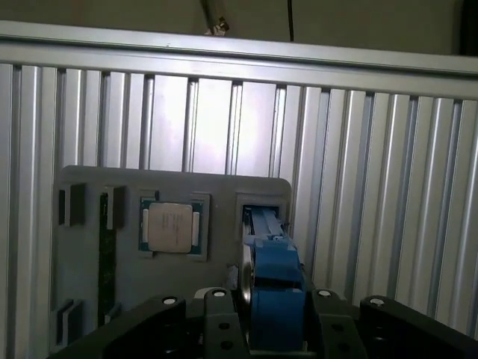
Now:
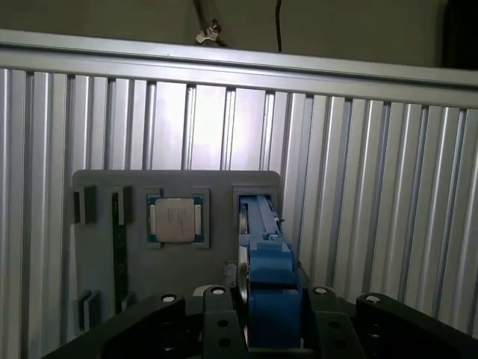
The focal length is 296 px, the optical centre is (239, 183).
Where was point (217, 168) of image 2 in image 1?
[222, 172]
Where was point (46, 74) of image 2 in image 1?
[35, 68]
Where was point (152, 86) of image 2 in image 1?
[151, 80]
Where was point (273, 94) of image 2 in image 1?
[285, 88]
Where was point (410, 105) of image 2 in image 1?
[440, 100]
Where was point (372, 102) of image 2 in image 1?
[396, 96]
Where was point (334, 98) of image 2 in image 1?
[353, 92]
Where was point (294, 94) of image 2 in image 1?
[308, 88]
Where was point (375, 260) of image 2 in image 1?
[400, 275]
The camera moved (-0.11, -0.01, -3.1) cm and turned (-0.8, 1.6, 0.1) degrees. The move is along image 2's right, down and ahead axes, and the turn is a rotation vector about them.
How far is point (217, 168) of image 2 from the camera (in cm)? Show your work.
Match in image 1: (222, 172)
Lens distortion: small
Corrected for the turn = (222, 172) rotated by (0.8, -1.6, -0.1) degrees = (214, 168)
Parallax in x = 214 - 217 = -3 px, too small to triangulate
Depth ≈ 29.1 cm
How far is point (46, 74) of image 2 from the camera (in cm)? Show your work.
Match in image 1: (35, 68)
Lens distortion: small
Corrected for the turn = (35, 68) rotated by (0.8, -1.6, -0.1) degrees = (21, 61)
Parallax in x = 21 - 46 = -25 px
Pixels from centre = 21 - 239 = -218 px
Depth = (focal length * move right - pixels from centre * move ahead) / parallax = (296 * (-0.11) - (-218) * (-3.1)) / (-25) = (-32.56 - 675.8) / (-25) = -708.36 / (-25) = 28.3 cm
